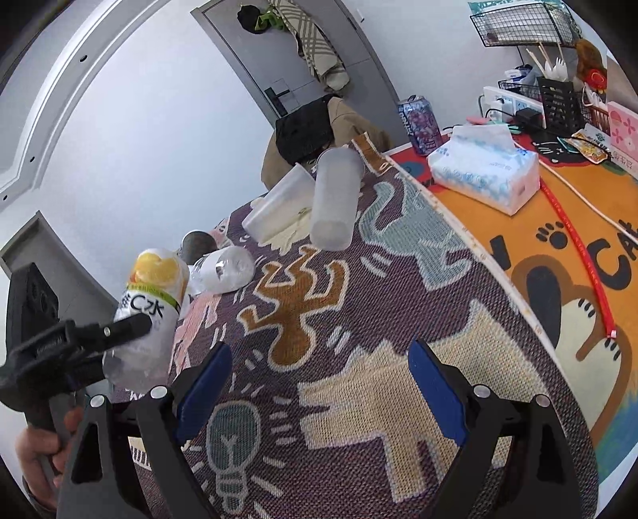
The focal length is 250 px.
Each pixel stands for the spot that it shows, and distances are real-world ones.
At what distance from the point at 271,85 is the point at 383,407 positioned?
1790 mm

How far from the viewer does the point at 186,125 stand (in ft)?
4.42

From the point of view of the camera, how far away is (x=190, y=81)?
1134mm

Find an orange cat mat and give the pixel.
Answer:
(558,260)

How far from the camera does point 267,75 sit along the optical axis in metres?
1.21

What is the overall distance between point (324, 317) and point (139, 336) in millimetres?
179

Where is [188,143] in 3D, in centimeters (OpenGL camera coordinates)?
(-96.5, 95.8, -143.2)

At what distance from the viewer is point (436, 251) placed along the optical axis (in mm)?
233

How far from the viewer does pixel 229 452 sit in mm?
184

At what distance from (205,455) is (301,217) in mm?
404

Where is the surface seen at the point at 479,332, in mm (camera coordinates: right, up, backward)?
(122, -44, -153)

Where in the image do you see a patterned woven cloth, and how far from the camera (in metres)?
(359,359), 0.198 metres

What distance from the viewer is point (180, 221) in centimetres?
180.9

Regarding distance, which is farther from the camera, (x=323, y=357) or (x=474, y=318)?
(x=323, y=357)

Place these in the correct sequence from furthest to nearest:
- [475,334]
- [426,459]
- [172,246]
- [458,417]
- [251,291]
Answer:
[172,246] > [251,291] > [475,334] > [426,459] > [458,417]

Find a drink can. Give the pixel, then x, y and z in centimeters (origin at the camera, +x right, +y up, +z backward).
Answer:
(421, 120), at (18.2, 27.3, -34.7)

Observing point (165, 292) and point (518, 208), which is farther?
point (518, 208)

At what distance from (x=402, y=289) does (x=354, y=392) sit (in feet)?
0.35

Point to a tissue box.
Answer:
(487, 172)

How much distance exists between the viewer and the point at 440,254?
22.8 cm

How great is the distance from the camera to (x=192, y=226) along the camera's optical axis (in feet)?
6.09
